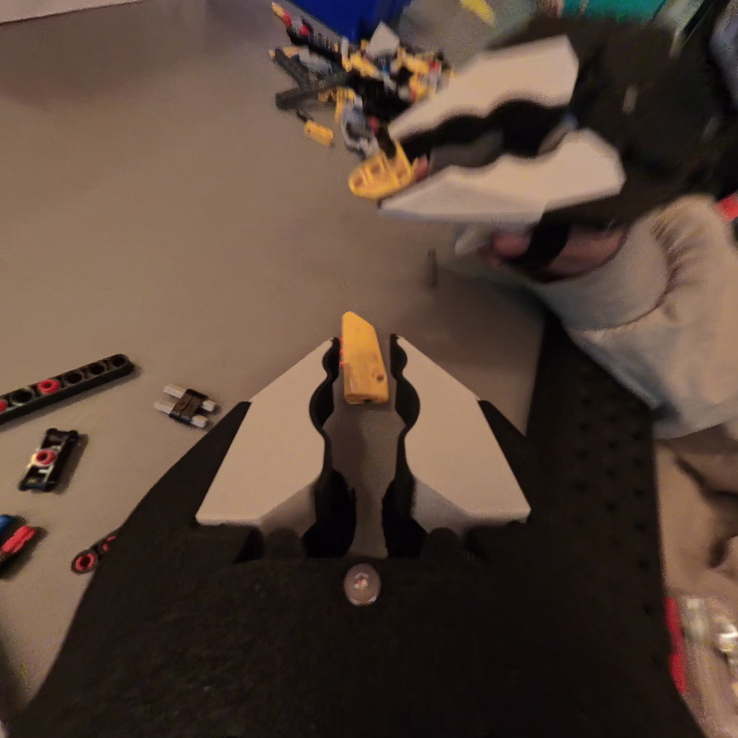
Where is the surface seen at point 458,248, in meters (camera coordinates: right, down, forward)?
(0.048, -0.065, 0.166)

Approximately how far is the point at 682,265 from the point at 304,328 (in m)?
0.257

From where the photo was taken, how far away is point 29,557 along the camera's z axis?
0.109m

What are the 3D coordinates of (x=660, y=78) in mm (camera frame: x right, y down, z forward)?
(126, -125, 133)

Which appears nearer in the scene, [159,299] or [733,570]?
[159,299]

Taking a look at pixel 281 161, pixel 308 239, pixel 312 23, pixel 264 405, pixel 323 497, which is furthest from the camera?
pixel 312 23

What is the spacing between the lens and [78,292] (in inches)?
5.93

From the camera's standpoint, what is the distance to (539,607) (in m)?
0.047

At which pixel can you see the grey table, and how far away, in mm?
(159,200), 188 mm

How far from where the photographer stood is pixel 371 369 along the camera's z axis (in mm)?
177

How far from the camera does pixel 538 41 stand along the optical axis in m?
0.127

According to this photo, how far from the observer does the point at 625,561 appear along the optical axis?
17.1 centimetres

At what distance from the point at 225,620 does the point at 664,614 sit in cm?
23.7

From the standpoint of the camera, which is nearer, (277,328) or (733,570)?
(277,328)

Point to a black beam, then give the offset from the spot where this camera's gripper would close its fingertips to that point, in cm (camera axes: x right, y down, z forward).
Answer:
[59,387], offset (-12.6, 2.2, -2.6)

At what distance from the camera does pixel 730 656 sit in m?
0.180

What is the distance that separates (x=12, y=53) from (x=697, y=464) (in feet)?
1.984

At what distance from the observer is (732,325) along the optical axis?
0.212m

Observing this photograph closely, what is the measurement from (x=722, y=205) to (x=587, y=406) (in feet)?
5.784
